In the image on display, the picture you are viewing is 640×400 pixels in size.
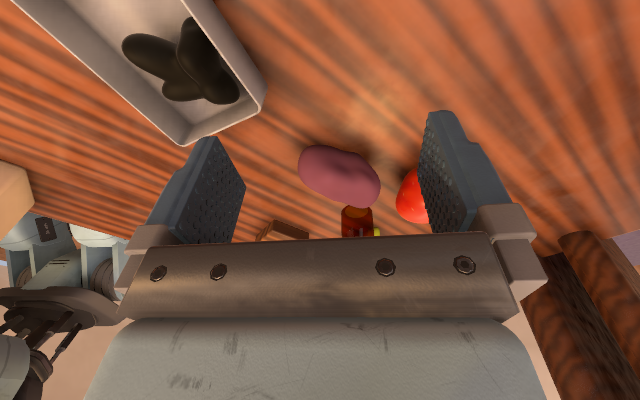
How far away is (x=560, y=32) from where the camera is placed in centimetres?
25.3

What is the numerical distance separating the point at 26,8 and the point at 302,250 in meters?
0.331

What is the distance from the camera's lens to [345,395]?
0.155 feet

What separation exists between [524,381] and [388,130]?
0.336 metres

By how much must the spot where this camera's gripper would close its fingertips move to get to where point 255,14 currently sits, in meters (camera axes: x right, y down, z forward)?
(-0.064, -0.159, 0.122)

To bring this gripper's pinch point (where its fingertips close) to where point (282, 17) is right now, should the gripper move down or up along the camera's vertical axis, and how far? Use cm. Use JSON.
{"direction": "up", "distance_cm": 15.7}

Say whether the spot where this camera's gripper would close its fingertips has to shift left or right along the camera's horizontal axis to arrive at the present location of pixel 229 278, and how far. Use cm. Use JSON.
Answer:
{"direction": "left", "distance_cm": 2.5}

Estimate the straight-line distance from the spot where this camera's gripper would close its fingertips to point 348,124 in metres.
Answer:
0.234

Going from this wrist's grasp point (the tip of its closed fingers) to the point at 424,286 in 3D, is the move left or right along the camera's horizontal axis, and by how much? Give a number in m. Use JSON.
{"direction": "right", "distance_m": 0.022}

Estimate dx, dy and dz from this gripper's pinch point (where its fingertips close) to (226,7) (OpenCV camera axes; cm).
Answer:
(-9.1, -16.3, 11.8)

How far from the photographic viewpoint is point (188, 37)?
0.749 ft

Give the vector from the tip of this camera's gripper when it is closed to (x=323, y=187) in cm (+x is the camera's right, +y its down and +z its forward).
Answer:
(0.4, 0.5, 23.2)

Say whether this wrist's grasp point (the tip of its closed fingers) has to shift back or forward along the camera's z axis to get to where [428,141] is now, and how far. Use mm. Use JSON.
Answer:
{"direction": "back", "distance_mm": 19}

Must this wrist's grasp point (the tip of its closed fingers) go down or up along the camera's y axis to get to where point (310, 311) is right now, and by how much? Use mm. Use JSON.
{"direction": "down", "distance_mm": 48}

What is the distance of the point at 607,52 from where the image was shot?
26.5cm

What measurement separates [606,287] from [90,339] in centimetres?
444.2

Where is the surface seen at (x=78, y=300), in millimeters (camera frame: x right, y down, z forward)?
(-702, 292, 748)

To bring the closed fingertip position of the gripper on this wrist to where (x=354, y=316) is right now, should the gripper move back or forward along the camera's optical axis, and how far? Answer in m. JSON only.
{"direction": "back", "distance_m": 0.071}

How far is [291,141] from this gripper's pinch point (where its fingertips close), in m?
0.255

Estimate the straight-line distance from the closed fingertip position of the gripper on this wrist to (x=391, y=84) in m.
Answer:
0.221
